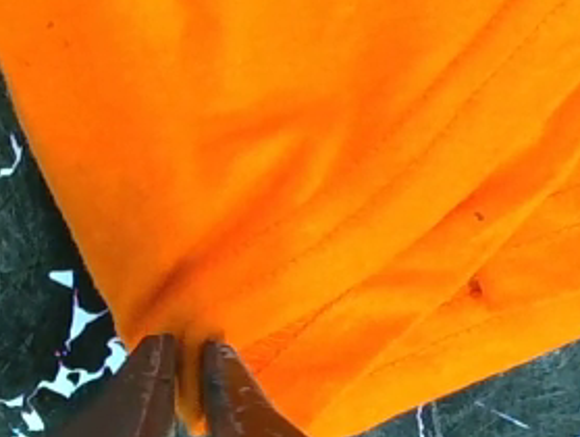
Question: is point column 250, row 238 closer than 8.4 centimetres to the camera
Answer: No.

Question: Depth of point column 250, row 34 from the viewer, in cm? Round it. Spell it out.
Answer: Fourteen centimetres.

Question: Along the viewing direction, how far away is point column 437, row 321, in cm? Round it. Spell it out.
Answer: Sixteen centimetres.

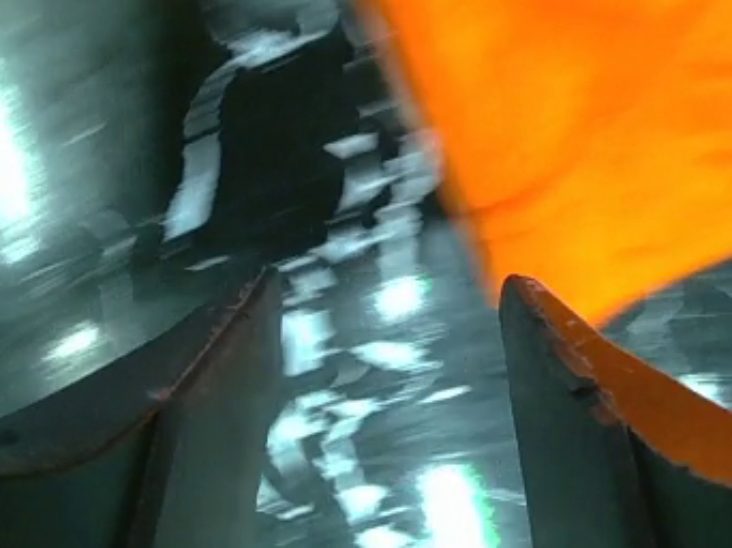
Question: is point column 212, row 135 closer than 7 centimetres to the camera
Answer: No.

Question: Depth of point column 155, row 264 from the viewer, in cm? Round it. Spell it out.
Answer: Seventeen centimetres.

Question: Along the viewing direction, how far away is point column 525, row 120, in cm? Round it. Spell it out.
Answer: Sixteen centimetres.

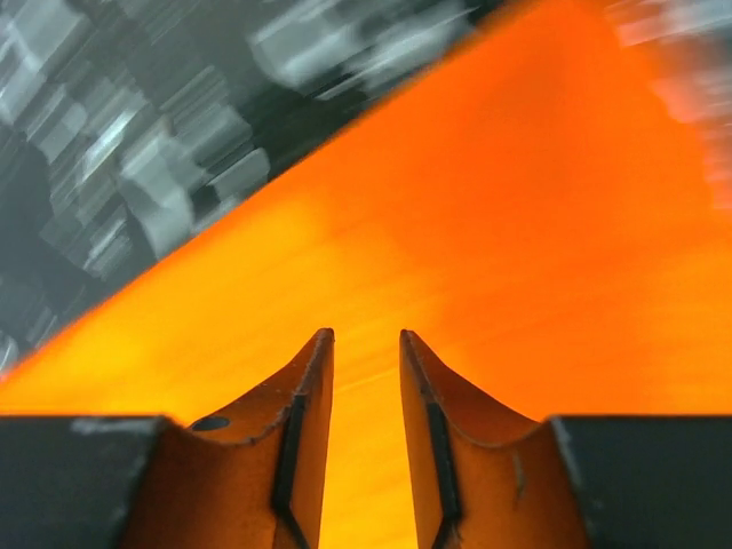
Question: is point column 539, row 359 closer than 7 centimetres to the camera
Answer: No.

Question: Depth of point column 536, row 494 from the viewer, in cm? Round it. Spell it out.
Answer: Four centimetres.

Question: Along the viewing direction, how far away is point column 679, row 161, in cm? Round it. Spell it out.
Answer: Thirteen centimetres.

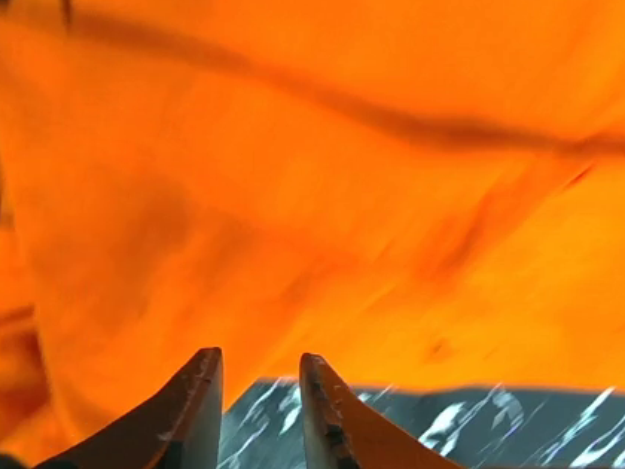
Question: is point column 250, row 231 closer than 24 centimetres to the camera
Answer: Yes.

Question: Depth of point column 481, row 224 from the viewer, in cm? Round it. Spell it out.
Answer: Twenty-one centimetres.

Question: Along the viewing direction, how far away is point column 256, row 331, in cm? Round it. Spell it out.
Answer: Nineteen centimetres.

